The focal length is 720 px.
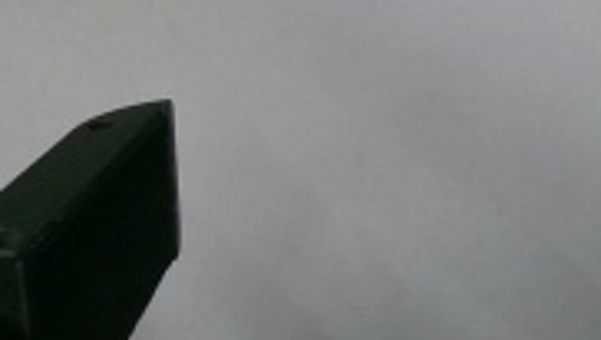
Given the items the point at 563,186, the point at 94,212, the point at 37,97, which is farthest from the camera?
the point at 37,97

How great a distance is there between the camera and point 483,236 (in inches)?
5.04

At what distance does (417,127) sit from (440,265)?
0.030 m

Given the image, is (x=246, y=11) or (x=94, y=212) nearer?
(x=94, y=212)

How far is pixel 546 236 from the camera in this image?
12.6 cm

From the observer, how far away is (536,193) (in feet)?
0.427

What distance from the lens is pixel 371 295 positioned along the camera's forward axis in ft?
0.415

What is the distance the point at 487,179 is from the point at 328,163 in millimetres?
31

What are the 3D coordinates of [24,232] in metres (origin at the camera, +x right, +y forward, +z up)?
(-0.024, 0.066, -0.005)

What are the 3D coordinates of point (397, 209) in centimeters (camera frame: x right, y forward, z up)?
(1.8, 13.4, -0.7)

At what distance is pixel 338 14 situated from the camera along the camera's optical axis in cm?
16.2

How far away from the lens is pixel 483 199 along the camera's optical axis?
13.1 centimetres

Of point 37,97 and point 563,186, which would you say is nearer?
point 563,186

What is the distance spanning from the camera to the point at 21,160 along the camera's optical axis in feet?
0.515

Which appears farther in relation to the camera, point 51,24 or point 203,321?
point 51,24

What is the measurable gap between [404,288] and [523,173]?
0.032 metres

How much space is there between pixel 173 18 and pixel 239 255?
6.5cm

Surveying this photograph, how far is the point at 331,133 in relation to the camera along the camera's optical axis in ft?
0.477

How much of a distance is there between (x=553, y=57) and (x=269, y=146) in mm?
62

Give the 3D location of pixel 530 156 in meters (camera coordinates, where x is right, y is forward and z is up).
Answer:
(0.044, 0.134, 0.002)

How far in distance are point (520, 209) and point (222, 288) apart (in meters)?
0.055

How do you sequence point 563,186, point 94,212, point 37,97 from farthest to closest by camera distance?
point 37,97
point 563,186
point 94,212

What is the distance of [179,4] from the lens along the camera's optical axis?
17.3 centimetres
